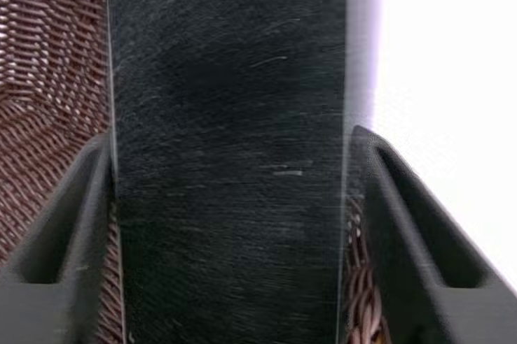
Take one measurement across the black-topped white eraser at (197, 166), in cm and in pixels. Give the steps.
True size ≈ 4.7 cm
Edge pixels: (115, 168), (342, 165)
Size in pixels = sqrt((342 - 115)^2 + (168 - 165)^2) = 227 px
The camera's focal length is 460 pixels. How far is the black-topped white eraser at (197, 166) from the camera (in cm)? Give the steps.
Depth = focal length * true size / size in pixels = 460 * 4.7 / 227 = 9.5 cm
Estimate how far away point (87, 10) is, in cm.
28.3
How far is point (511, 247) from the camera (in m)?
0.21
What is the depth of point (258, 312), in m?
0.10
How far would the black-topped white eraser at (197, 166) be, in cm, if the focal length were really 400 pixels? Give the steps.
Depth = focal length * true size / size in pixels = 400 * 4.7 / 227 = 8.3 cm
